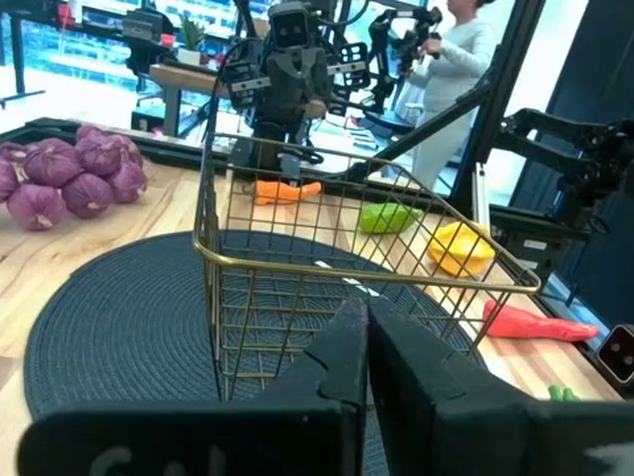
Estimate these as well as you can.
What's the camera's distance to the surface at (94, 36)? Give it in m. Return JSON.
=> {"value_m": 3.588}
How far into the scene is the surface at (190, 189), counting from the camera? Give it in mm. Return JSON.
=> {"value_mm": 641}
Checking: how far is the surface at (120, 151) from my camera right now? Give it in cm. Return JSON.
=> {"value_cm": 53.2}
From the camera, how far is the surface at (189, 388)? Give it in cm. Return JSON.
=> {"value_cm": 29.7}
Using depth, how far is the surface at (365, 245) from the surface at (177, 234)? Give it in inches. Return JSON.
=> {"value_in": 9.5}
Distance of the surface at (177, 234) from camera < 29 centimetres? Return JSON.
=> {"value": false}
